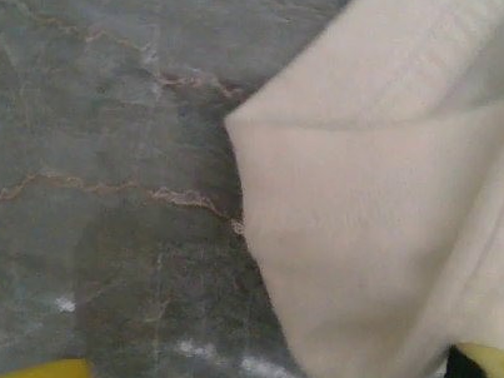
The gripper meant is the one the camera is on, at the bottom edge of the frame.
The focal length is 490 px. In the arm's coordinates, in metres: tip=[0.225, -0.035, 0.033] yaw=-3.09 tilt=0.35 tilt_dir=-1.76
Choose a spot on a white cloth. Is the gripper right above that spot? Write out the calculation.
White cloth: pixel (454, 163)
Where the gripper would land: (258, 320)
Error right in the image ≈ 0.042 m
Error up in the image ≈ 0.038 m
Image right, in the arm's axes = (cos(yaw), sin(yaw)) = (cos(-3.09), sin(-3.09)) = (-0.999, -0.052)
Image up, in the arm's axes = (-sin(yaw), cos(yaw)) = (0.052, -0.999)
Move = error right × image right + error up × image up = 0.042 × (-0.999, -0.052) + 0.038 × (0.052, -0.999) = (-0.040, -0.040) m
New position = tip + move = (0.225, -0.035) + (-0.040, -0.040) = (0.185, -0.075) m
Length of the move = √((-0.040)² + (-0.040)²) = 0.057 m
Lined up (within 0.02 m)? 0.057 ≥ 0.02, so no
